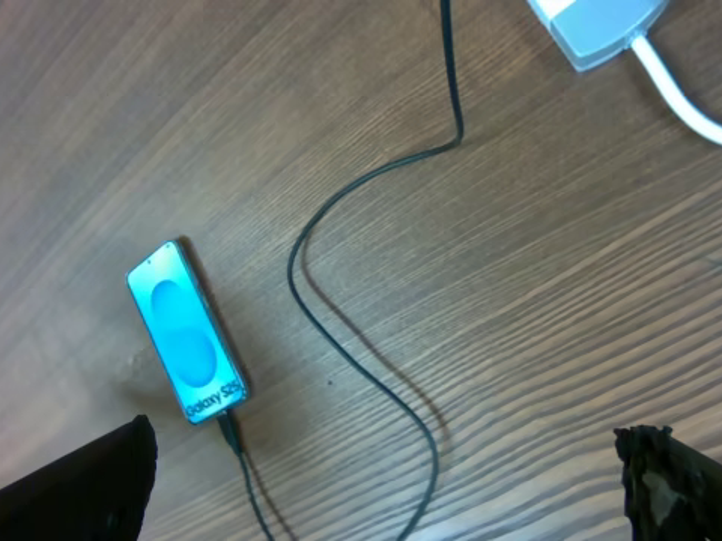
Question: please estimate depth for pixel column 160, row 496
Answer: 44.3 cm

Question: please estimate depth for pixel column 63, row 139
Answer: 47.2 cm

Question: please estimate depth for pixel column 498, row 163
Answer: 30.4 cm

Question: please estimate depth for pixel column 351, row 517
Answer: 36.3 cm

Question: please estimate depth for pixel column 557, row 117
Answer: 28.8 cm

